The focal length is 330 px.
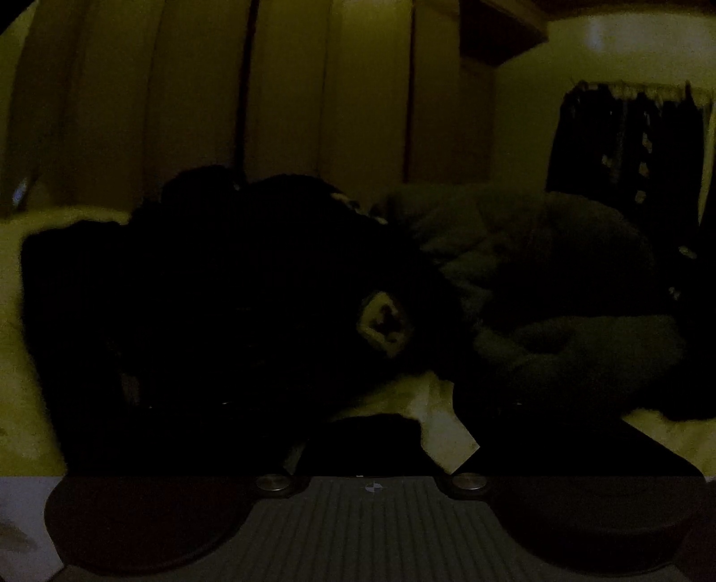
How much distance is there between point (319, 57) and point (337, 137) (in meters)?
0.370

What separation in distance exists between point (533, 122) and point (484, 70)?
0.586 meters

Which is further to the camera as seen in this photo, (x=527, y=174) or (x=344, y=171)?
(x=527, y=174)

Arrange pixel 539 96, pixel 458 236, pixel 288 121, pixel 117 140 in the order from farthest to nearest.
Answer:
pixel 539 96 > pixel 288 121 > pixel 117 140 > pixel 458 236

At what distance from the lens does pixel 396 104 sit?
131.4 centimetres

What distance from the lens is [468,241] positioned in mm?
302

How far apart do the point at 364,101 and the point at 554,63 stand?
1.430 m

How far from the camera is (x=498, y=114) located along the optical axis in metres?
2.078

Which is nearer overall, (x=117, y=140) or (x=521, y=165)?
(x=117, y=140)

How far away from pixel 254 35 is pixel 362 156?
2.366 ft

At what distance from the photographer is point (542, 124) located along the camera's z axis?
1.736m

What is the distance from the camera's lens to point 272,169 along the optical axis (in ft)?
3.905

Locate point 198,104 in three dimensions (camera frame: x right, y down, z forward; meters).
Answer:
(-0.632, -0.734, 0.941)

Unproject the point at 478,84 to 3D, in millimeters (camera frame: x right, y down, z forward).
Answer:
(791, -1579, 1928)

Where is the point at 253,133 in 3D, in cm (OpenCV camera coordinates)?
(-43.9, -64.7, 109.2)

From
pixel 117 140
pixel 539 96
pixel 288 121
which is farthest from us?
pixel 539 96

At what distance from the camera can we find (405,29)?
3.831 ft

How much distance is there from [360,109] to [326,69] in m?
0.234

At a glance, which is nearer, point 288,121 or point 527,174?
point 288,121

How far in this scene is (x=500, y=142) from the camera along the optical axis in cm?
214.8

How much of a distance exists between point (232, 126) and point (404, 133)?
2.536 feet

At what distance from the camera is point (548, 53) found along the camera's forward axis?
1492mm

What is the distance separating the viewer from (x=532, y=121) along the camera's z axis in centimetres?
180.8
